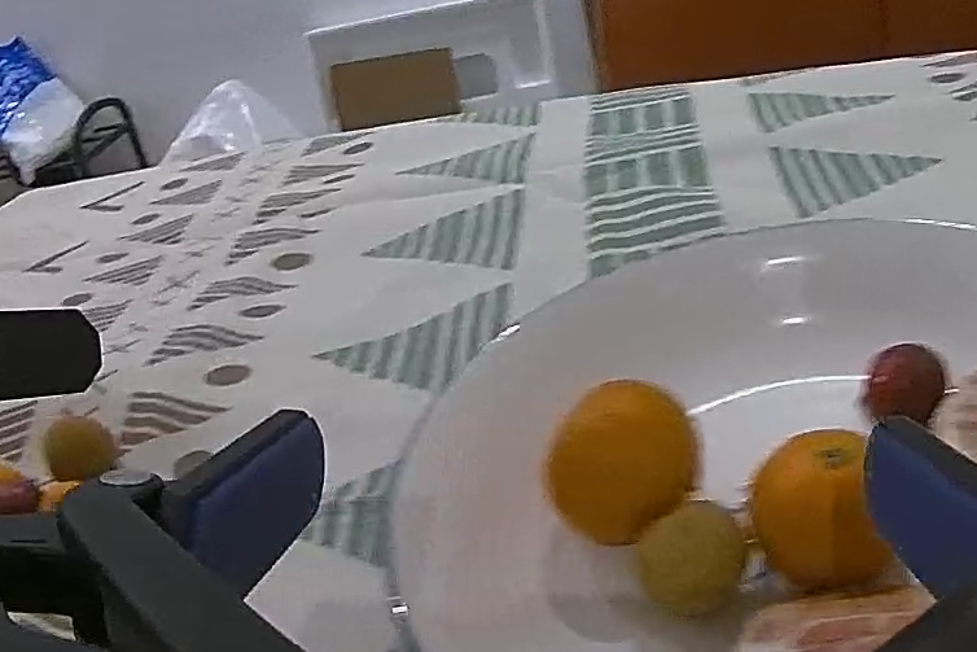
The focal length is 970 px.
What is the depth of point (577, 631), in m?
0.212
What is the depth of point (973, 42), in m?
0.767
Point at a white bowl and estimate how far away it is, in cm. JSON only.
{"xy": [766, 329], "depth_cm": 29.0}
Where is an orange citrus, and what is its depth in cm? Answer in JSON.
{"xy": [622, 458], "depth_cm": 22.3}
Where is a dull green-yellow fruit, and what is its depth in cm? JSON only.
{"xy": [693, 551], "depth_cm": 20.3}
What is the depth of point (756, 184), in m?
0.416
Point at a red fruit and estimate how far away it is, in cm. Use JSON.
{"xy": [910, 376], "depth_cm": 24.4}
